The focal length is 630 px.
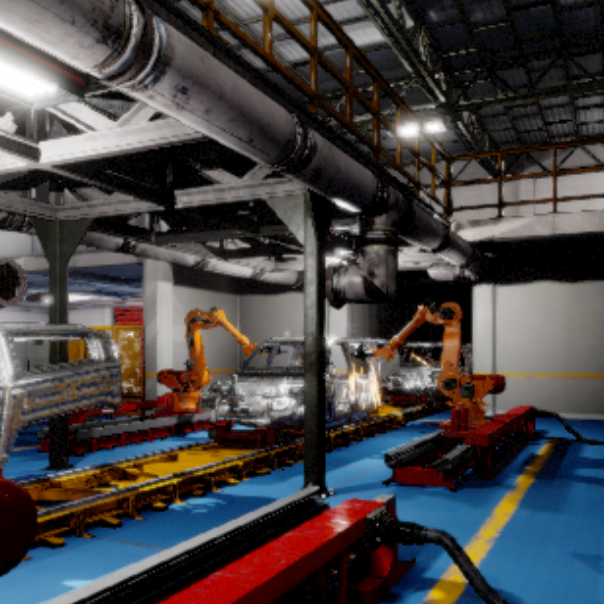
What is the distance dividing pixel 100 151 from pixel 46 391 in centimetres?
221

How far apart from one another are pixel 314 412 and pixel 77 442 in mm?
4676

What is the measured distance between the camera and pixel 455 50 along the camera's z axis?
16.1 metres

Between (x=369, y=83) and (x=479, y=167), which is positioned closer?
(x=369, y=83)

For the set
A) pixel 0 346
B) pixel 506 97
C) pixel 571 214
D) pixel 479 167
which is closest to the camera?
pixel 0 346

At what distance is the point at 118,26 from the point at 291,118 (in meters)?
2.00

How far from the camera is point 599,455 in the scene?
9.26 metres

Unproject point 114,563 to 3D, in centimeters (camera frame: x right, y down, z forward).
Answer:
(-142, 201, 473)

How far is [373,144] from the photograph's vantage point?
8822 mm

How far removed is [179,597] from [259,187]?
558 cm

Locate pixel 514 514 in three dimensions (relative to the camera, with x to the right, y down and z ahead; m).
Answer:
(2.11, 2.12, 5.94)

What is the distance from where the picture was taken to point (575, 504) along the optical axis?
248 inches

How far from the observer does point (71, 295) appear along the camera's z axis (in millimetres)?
25179

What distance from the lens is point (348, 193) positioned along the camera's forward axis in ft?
21.9

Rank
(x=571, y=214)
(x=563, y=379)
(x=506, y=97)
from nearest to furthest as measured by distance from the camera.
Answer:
(x=571, y=214) → (x=563, y=379) → (x=506, y=97)

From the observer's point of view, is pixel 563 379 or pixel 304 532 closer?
pixel 304 532

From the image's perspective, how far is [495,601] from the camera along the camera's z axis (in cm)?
345

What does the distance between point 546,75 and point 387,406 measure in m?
10.1

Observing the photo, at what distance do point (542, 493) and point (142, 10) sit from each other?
6107 mm

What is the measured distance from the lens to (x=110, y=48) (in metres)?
3.66

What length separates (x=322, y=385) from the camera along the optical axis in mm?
6943

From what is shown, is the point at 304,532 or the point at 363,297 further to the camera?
the point at 363,297

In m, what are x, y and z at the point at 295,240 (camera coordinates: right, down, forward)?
(-0.09, -1.01, 10.90)
